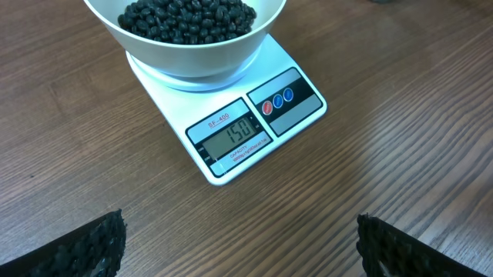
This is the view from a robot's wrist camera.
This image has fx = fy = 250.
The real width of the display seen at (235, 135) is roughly 0.020 metres.
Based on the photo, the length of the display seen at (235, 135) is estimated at 0.051 metres.
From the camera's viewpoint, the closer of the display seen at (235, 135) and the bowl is the bowl.
